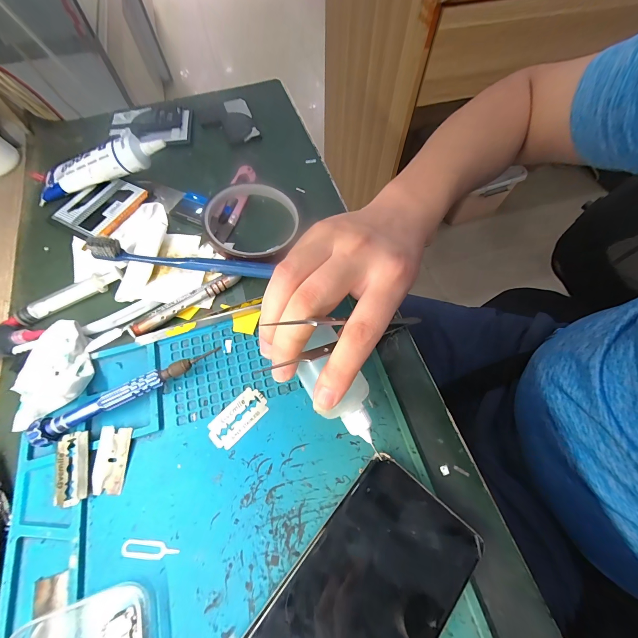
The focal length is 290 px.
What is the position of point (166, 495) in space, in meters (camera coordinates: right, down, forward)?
(-0.096, 0.112, 0.182)

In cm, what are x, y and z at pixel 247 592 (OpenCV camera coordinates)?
(-4.0, 15.2, 16.1)

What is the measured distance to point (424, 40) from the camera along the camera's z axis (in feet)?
1.642

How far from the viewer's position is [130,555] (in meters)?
0.168

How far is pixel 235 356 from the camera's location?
8.64 inches

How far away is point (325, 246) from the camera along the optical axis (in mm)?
173

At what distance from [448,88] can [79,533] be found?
0.806 metres

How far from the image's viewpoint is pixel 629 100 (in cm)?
21.1

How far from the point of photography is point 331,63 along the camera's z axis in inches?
39.75

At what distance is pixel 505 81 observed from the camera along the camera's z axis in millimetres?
277

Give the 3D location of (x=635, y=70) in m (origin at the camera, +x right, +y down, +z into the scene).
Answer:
(0.228, -0.179, 0.208)

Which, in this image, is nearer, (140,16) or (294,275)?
(294,275)

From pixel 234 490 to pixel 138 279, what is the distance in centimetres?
18.2

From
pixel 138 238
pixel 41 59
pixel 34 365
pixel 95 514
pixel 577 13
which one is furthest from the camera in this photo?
pixel 41 59

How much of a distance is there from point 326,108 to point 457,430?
128.0cm

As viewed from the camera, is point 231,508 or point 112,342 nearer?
point 231,508

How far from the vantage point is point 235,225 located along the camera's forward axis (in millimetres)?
275

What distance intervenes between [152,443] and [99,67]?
3.371ft

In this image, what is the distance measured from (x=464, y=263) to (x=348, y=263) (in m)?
1.262

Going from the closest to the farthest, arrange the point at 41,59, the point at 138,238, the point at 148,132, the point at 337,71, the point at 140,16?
the point at 138,238, the point at 148,132, the point at 41,59, the point at 337,71, the point at 140,16

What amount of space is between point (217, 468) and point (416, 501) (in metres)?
0.126

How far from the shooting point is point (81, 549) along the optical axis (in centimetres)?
16.7

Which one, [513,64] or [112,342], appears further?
[513,64]
